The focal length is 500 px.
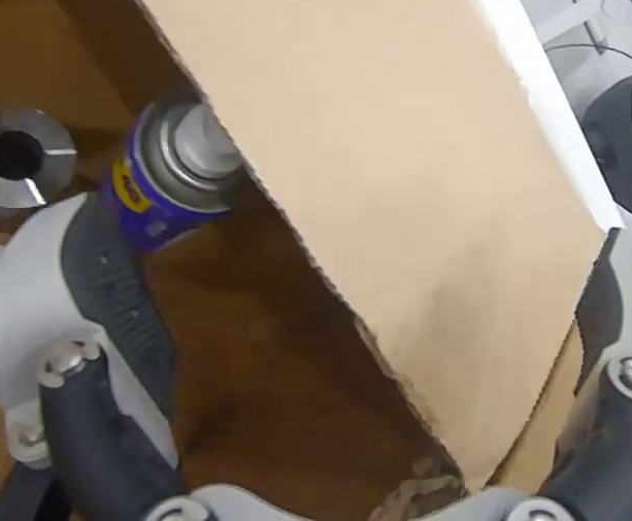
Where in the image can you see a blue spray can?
(172, 177)

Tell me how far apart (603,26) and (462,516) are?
259.8cm

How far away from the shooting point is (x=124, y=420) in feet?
0.265

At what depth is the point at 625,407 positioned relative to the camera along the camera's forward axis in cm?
7.7

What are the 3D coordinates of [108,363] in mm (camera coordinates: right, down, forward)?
(-34, 17, 85)

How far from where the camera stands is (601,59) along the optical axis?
6.246 ft

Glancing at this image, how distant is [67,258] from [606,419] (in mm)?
96

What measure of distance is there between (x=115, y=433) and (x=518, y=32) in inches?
21.25

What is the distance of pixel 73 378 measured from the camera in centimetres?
8.1

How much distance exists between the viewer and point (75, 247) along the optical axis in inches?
3.76

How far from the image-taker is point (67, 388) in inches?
3.14

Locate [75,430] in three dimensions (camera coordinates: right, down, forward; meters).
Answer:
(-0.035, 0.025, 0.076)

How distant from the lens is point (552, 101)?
49.5cm

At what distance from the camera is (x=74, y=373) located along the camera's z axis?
0.267ft

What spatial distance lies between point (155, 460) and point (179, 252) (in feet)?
0.596

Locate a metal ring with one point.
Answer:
[13,167]
